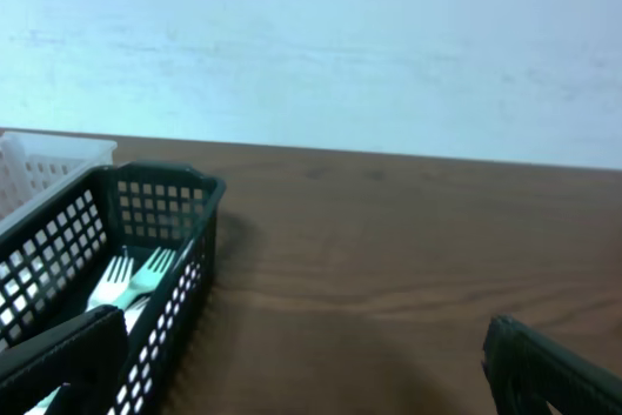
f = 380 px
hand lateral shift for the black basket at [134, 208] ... left by 16.1 centimetres
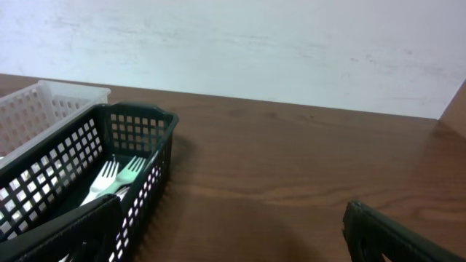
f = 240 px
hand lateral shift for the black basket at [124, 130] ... left by 16.4 centimetres
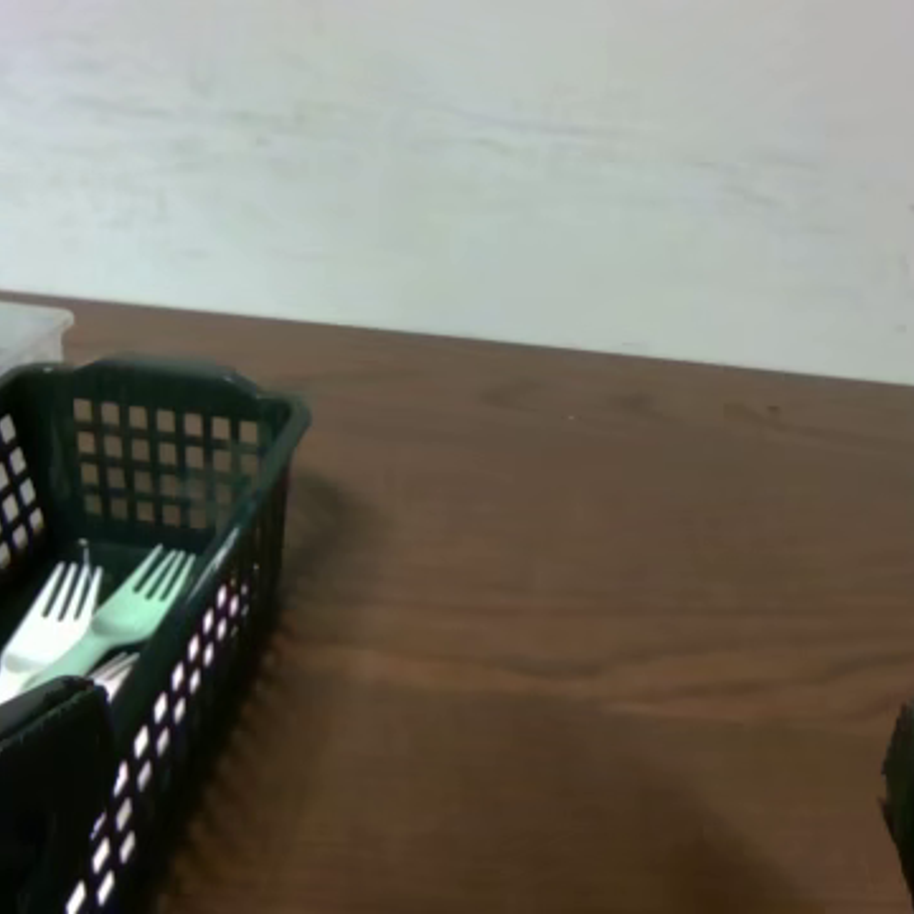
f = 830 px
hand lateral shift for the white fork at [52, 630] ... left by 17.7 centimetres
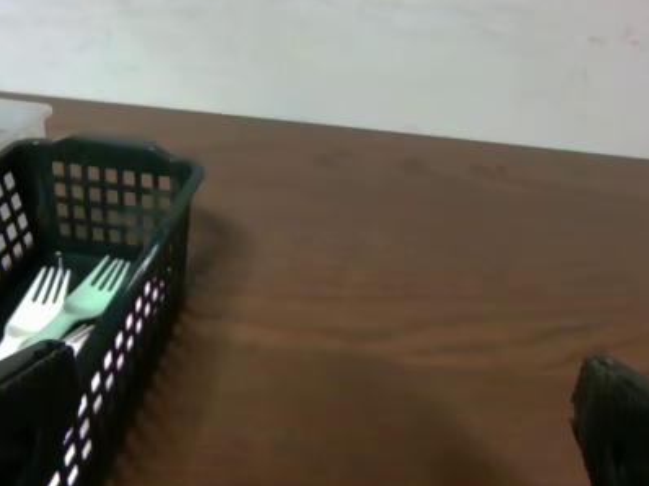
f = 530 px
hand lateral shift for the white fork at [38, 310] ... left by 17.7 centimetres
